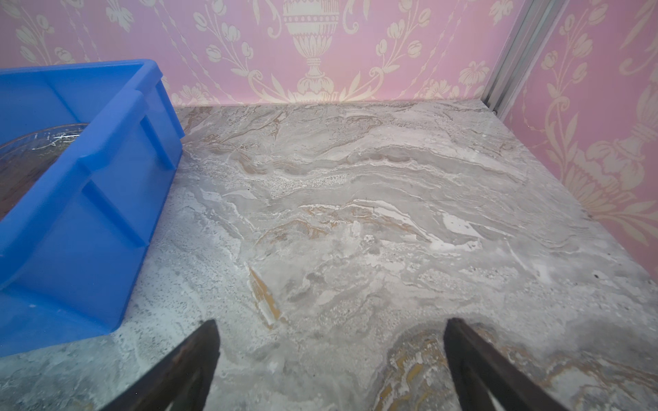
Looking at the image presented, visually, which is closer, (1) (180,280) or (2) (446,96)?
(1) (180,280)

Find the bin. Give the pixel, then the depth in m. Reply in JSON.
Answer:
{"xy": [89, 178], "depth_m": 0.142}

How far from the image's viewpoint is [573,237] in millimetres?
216

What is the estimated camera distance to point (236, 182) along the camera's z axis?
10.45 inches

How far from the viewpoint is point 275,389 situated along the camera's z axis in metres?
0.14

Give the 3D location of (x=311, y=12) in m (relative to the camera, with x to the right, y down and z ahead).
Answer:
(-0.029, -0.256, 0.336)

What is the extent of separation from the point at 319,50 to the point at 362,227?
292 millimetres

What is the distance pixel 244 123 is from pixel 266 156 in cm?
9.1

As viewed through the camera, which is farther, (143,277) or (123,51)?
(123,51)

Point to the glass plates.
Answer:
(32, 157)

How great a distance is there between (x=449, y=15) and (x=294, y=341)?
1.458ft

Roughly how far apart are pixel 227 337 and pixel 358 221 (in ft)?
0.46

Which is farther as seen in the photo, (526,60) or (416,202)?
(526,60)

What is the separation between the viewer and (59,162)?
133 millimetres

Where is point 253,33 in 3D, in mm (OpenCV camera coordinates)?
(-117, -238, 350)

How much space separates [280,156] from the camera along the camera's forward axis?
29.7 centimetres

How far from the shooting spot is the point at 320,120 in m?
0.35

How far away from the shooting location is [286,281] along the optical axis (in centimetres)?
19.0

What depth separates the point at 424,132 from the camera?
13.04 inches
